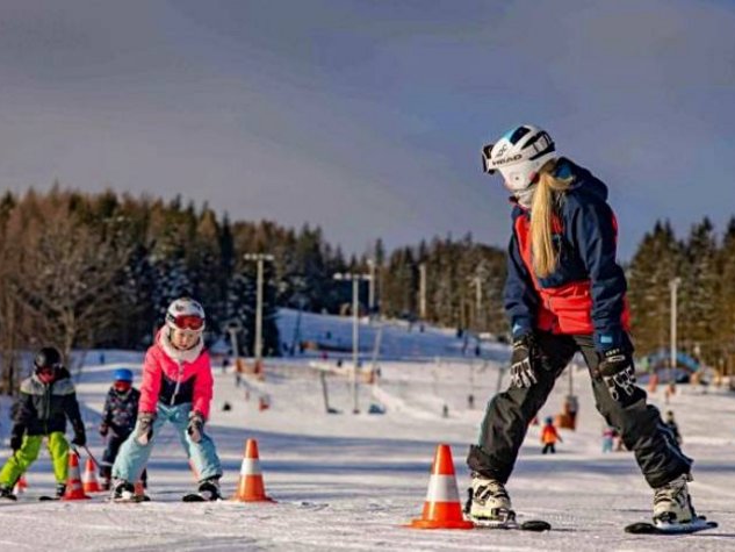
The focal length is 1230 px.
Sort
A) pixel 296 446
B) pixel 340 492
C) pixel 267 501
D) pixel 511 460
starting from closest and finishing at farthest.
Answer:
pixel 511 460 → pixel 267 501 → pixel 340 492 → pixel 296 446

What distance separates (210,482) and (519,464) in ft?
58.4

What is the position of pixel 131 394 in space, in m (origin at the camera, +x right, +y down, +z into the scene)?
(-3.13, 1.58, 16.29)

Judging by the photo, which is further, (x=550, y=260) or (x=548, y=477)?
(x=548, y=477)

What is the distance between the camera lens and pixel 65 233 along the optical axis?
257 feet

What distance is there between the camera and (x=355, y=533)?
6.86m

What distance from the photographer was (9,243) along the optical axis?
65.4m

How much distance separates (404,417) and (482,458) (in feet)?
172

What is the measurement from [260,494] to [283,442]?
3036 centimetres

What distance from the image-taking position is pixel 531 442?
4583 centimetres

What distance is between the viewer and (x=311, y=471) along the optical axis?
25207mm

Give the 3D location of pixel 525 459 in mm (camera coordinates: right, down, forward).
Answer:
(3913, 4546, 30472)

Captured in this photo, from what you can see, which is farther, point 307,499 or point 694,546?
point 307,499

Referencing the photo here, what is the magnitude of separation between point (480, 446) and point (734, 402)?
70.1 m

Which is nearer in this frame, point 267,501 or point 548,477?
point 267,501

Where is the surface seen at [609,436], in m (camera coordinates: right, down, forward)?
(7.87, 5.23, 40.13)

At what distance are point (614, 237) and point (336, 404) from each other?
2480 inches

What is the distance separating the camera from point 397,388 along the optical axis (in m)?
76.8

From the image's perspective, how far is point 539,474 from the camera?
24.4 m

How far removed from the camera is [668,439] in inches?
282

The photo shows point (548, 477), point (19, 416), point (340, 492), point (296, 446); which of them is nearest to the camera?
point (19, 416)

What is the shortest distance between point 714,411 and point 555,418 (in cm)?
1325

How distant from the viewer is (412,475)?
23.7m
